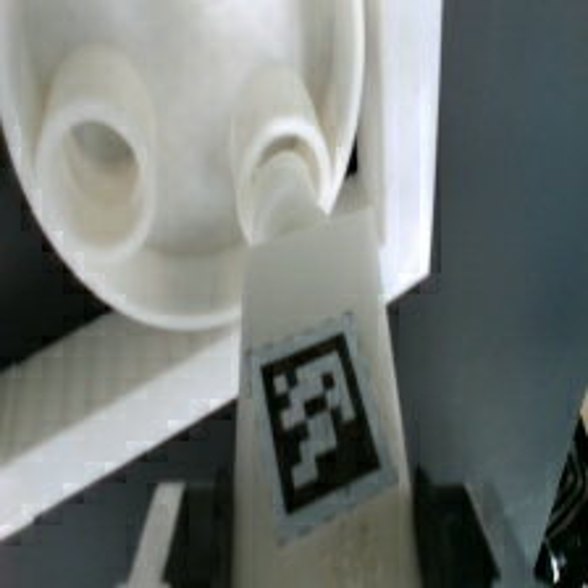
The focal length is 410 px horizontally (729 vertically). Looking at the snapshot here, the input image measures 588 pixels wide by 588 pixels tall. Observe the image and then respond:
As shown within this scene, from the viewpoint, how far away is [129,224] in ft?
0.453

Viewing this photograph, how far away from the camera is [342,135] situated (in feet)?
0.468

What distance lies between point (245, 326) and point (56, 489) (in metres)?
0.121

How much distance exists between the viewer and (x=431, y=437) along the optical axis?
0.280 meters

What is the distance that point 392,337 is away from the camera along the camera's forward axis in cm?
22.9

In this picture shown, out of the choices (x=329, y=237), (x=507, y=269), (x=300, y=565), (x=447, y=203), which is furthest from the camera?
(x=507, y=269)

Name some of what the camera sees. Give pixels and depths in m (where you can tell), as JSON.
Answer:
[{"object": "round seat", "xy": [158, 158]}, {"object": "white stool leg", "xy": [316, 355], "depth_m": 0.083}, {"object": "white wall", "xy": [408, 145], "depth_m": 0.145}]

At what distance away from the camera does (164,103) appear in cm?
14.0

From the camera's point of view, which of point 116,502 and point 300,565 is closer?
point 300,565

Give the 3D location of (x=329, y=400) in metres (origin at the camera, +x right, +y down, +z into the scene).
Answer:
(0.006, 0.012, 0.079)

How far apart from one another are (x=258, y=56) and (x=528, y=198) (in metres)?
0.153

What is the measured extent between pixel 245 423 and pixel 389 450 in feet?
0.089

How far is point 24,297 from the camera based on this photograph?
16.2cm

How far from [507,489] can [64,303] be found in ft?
1.086

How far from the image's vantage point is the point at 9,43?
107 millimetres

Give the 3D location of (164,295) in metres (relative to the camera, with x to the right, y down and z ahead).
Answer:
(-0.049, 0.001, 0.150)

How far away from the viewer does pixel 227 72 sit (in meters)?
0.142

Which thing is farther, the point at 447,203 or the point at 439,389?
the point at 439,389
